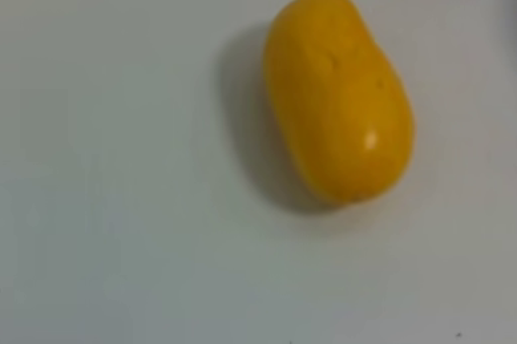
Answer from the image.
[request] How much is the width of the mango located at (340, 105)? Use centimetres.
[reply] 5.7 centimetres.
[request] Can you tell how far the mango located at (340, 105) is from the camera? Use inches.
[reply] 14.1 inches.
